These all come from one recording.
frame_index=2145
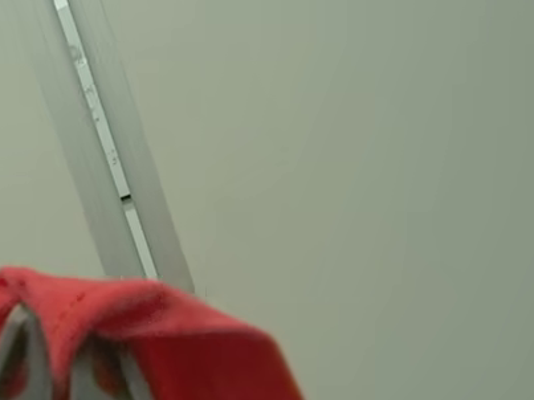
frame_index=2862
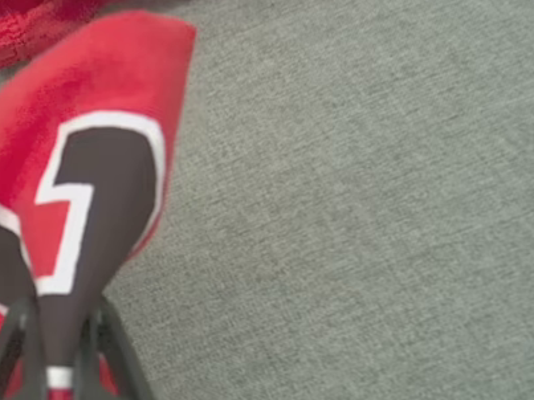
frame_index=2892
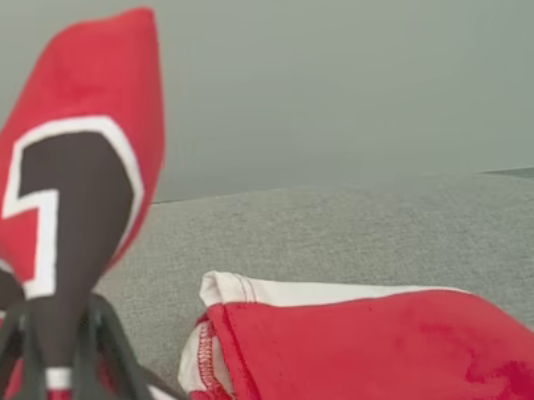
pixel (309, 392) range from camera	0.276 m
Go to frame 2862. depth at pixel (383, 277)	0.195 m
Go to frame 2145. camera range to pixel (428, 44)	0.513 m
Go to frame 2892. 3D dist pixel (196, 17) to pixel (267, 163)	0.167 m
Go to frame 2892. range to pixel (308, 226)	0.414 m
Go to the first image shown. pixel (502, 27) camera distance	0.522 m
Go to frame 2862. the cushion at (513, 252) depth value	0.201 m
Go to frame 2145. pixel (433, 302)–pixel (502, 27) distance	0.193 m
